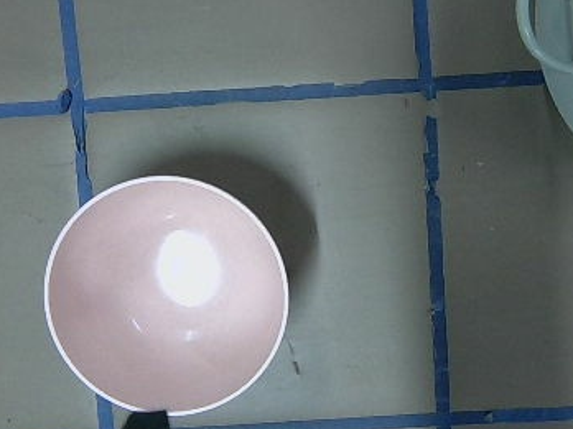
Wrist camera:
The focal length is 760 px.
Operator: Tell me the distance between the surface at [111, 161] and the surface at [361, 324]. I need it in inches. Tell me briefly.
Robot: Roughly 8.2 in.
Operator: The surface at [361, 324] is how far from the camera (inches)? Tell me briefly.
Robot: Maybe 21.4 in.
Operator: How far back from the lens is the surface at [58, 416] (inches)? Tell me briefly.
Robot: Looks like 22.5 in.
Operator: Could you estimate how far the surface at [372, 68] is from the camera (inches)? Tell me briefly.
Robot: Depth: 20.1 in.
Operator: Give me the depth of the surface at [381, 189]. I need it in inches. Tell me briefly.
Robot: Approximately 20.6 in.
